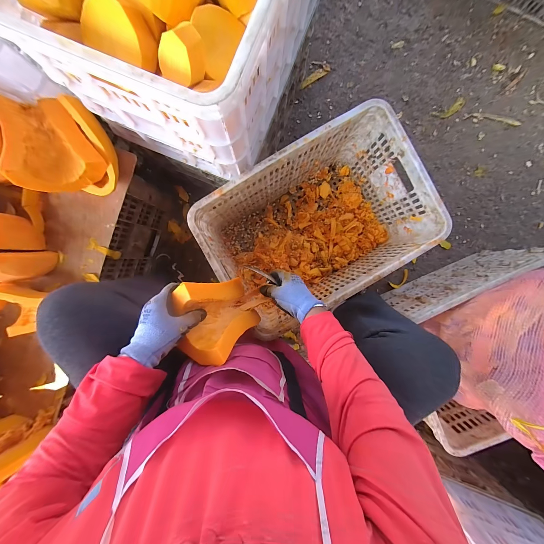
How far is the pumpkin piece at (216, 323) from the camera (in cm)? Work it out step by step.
Opposite edges: (174, 311), (256, 311)
Physical size ≈ 16.3 cm
Apparent size = 256 - 174 = 82 px
Focal length ≈ 240 px
Distance from the camera = focal length · physical size / apparent size = 240 · 16.3 / 82 = 47.7 cm
